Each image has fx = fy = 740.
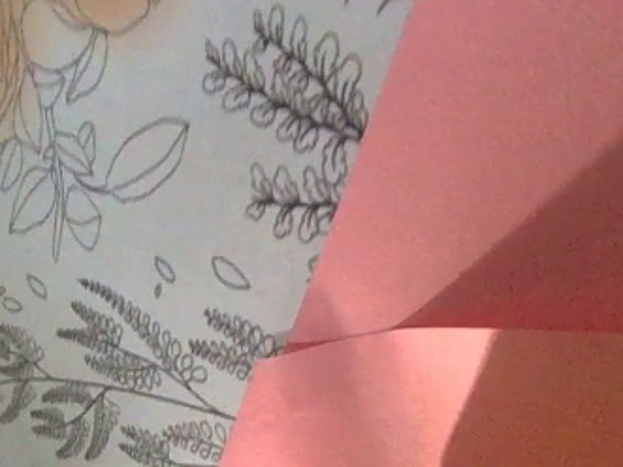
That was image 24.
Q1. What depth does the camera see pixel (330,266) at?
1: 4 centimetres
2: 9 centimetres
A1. 2

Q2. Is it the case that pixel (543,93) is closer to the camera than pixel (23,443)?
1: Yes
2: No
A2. 1

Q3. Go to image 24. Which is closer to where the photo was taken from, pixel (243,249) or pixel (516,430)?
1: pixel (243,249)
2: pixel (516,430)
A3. 2

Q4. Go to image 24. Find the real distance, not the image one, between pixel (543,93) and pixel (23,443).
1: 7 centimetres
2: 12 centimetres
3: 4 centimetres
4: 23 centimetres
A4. 2

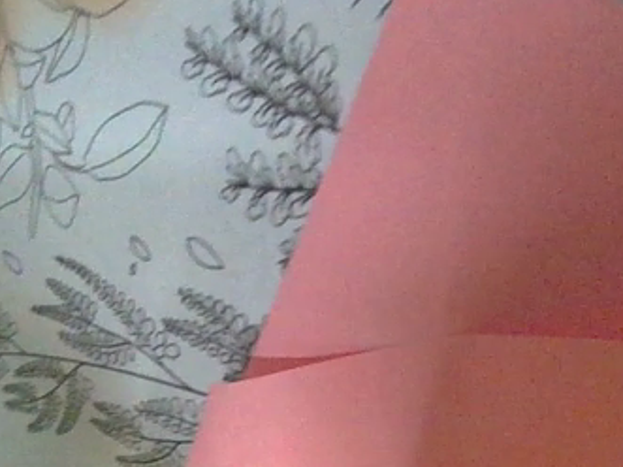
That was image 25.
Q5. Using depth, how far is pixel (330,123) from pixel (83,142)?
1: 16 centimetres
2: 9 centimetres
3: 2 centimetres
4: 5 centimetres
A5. 4

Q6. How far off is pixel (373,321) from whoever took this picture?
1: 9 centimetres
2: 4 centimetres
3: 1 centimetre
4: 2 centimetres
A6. 1

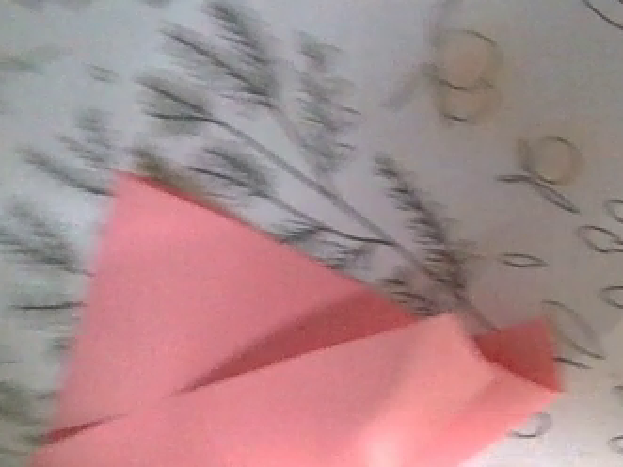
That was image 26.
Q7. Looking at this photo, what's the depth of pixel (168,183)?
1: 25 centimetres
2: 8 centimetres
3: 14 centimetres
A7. 3

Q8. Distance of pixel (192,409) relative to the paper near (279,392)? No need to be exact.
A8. 2 centimetres

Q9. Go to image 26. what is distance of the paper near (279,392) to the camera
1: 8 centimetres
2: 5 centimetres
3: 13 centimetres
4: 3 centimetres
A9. 3

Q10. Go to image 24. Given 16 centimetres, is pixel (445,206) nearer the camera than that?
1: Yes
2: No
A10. 1

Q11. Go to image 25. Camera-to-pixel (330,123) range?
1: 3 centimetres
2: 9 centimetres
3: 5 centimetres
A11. 2

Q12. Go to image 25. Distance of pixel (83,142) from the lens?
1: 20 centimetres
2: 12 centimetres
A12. 2

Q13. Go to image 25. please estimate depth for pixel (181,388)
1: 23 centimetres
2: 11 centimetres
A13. 2

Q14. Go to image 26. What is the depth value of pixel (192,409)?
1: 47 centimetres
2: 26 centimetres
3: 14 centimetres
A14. 3

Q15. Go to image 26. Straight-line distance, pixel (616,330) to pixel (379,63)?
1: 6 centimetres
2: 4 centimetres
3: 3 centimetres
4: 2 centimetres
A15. 1

